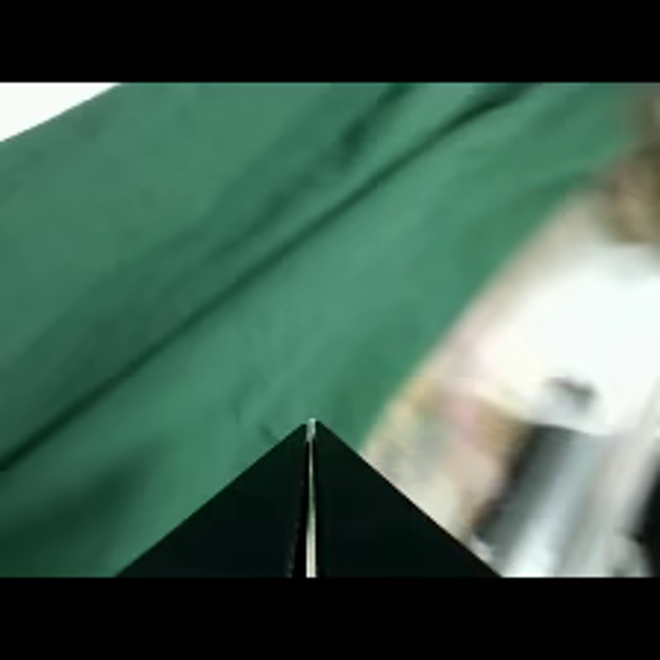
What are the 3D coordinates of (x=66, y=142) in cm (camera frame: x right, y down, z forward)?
(-7.5, -6.2, 21.9)

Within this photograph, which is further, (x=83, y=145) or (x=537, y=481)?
(x=537, y=481)

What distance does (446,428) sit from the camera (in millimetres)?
406

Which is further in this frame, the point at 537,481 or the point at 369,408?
the point at 537,481

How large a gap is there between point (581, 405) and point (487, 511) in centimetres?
14.2

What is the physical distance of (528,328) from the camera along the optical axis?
465 millimetres

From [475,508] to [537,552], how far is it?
0.304 feet

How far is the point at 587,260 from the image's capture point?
52.2cm

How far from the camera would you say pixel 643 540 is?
0.601m

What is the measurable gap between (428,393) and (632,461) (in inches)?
12.95

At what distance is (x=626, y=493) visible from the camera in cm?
60.0

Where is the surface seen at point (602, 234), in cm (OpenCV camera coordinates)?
(22.4, -8.2, 53.8)

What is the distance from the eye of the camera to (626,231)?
573mm

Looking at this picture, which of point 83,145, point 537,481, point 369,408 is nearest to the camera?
point 83,145

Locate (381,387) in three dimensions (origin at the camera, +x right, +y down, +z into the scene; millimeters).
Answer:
(37, 23, 354)

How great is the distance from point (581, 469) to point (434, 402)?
226 mm

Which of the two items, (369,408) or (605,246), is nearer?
(369,408)

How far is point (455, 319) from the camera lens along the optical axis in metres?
0.395

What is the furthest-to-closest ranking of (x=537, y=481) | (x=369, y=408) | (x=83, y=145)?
(x=537, y=481) → (x=369, y=408) → (x=83, y=145)

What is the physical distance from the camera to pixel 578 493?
552 mm

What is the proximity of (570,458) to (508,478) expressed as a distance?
0.305 feet

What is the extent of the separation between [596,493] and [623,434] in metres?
0.066

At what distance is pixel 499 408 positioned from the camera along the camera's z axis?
1.473 feet
